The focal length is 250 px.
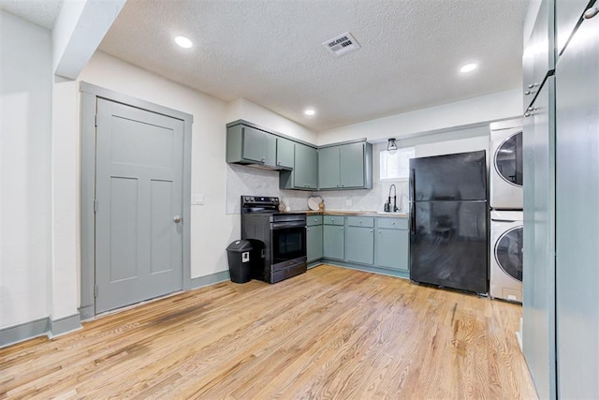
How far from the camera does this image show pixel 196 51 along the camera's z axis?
2.37 meters

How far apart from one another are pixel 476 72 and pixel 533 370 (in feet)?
8.95

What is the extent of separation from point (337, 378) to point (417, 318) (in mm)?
1213

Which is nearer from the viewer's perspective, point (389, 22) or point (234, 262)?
point (389, 22)

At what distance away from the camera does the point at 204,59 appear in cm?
249

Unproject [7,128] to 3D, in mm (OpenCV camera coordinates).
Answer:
(-2215, -541, 1892)

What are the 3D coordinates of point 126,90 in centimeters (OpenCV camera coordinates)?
(-178, -113, 256)

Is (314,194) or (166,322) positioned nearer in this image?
(166,322)

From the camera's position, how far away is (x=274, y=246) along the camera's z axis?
135 inches

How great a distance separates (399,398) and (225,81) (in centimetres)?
326

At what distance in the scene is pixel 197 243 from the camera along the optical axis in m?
3.15

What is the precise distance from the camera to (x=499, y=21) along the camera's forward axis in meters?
1.94

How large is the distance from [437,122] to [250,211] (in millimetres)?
3021

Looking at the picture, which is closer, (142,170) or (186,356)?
(186,356)

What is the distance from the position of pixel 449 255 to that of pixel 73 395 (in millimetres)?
3604

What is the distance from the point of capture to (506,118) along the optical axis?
310cm

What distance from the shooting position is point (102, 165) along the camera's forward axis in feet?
7.86

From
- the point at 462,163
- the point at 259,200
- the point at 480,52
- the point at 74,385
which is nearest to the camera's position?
the point at 74,385

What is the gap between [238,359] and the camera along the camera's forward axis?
67.9 inches

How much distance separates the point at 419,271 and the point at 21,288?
4035mm

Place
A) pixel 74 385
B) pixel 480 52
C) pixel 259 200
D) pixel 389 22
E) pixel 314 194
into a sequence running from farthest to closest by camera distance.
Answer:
pixel 314 194 > pixel 259 200 > pixel 480 52 > pixel 389 22 > pixel 74 385

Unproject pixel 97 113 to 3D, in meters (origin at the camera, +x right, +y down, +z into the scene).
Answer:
(-1.92, -0.82, 2.37)

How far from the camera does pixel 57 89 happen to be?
6.70 feet
